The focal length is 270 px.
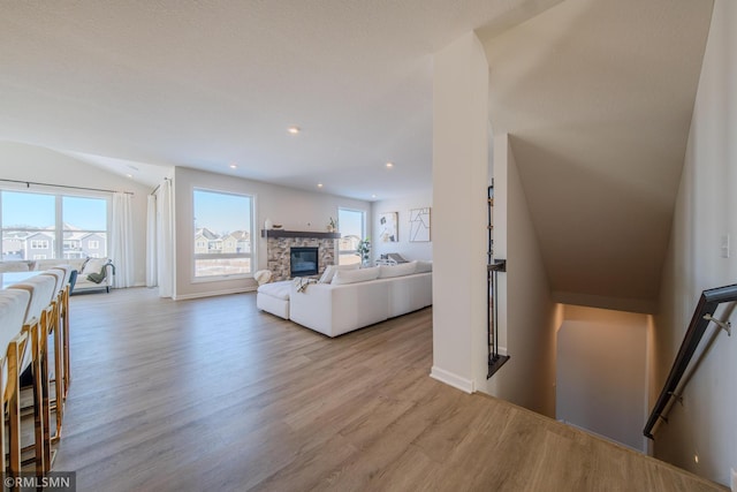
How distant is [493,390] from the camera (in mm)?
2305

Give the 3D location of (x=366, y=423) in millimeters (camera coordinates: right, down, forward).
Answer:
(-10, 1045, 1569)

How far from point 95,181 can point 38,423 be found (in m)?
7.43

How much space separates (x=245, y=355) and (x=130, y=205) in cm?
653

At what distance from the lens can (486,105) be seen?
1949 millimetres

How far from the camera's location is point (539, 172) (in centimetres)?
291

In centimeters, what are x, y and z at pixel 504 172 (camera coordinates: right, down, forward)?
(137, -74, 267)

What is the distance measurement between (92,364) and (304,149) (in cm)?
336

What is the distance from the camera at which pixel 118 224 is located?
20.9ft

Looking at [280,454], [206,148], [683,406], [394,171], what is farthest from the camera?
[394,171]

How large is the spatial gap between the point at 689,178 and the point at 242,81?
3779 mm

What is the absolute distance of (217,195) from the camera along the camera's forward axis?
5.67 m

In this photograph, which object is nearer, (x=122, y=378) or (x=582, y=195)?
(x=122, y=378)

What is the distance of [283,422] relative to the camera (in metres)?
1.59

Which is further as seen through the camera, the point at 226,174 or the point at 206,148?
the point at 226,174

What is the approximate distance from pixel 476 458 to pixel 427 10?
8.20 ft

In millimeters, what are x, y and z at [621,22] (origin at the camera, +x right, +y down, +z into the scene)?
(1504, -1329, 1584)

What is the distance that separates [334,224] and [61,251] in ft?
19.9

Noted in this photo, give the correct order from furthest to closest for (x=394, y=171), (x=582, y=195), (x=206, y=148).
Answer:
1. (x=394, y=171)
2. (x=206, y=148)
3. (x=582, y=195)

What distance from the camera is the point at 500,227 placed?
8.69 ft

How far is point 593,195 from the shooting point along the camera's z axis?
115 inches

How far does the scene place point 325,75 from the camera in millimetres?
2268
